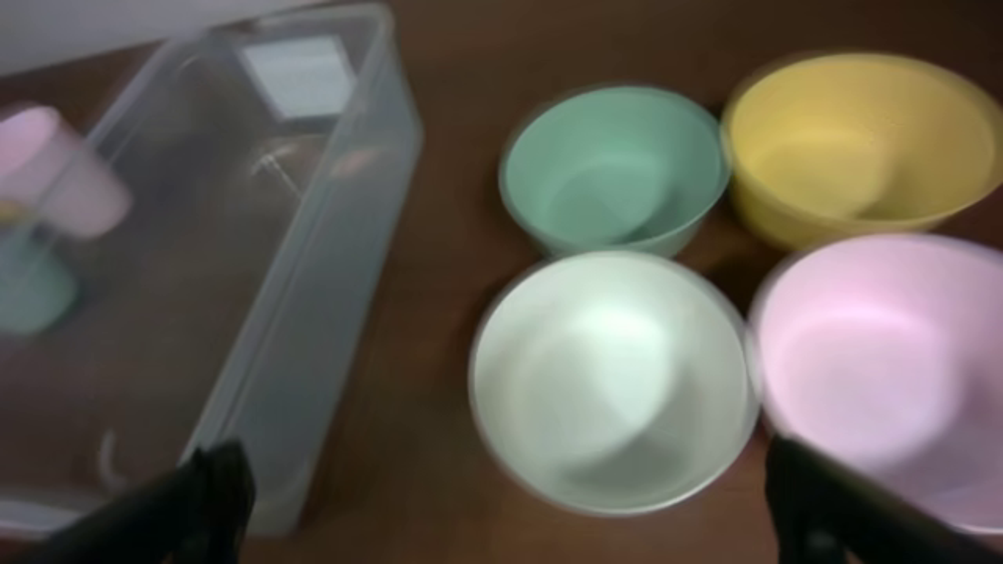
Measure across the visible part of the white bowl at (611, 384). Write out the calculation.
True span ≈ 12.0 cm
Edge pixels: (473, 410), (745, 358)
Apparent span = sqrt((745 - 473)^2 + (410 - 358)^2) = 277 px
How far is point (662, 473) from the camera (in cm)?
22.7
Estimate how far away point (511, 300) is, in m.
0.255
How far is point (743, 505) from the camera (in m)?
0.222
